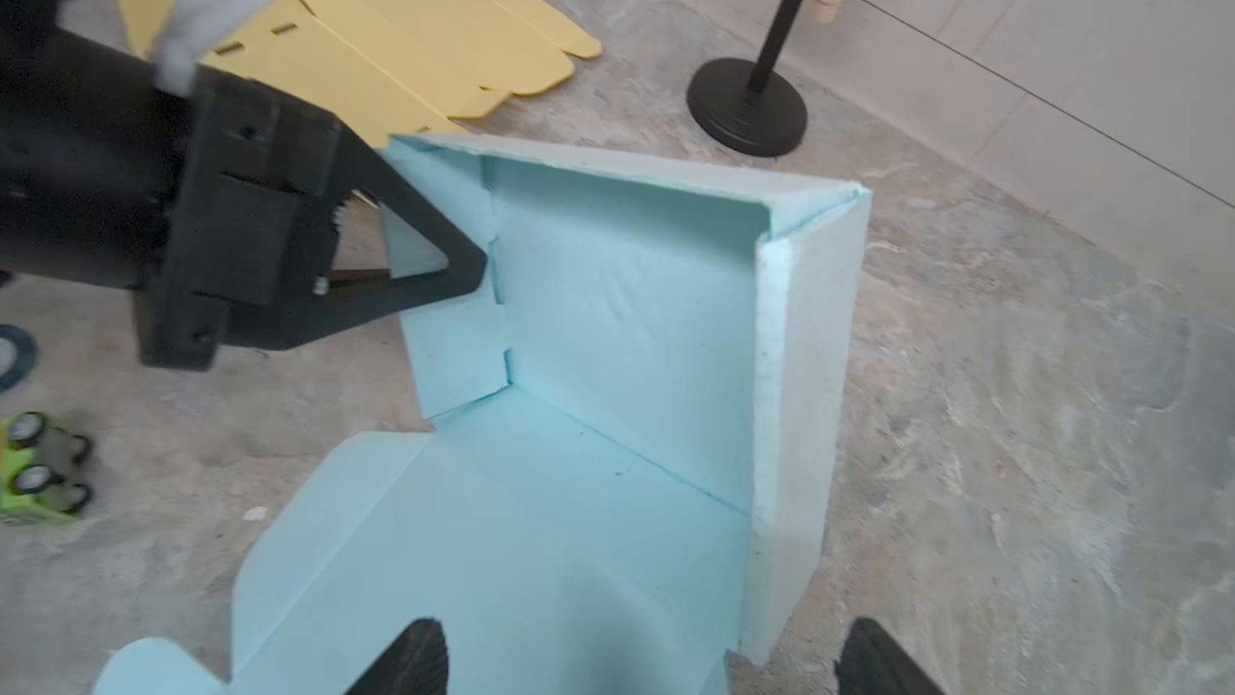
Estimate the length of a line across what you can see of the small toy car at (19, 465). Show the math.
Real span: about 4.4 cm
Opposite edges: (19, 413), (19, 523)
Apparent span = 523 - 413 = 110 px
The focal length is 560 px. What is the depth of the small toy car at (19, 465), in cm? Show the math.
Depth = focal length * real span / apparent span = 560 * 4.4 / 110 = 22.4 cm
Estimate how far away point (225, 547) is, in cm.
26.4
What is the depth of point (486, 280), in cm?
22.7
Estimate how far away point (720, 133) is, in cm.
49.6
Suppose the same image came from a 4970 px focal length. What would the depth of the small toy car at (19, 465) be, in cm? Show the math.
Depth = focal length * real span / apparent span = 4970 * 4.4 / 110 = 198.8 cm
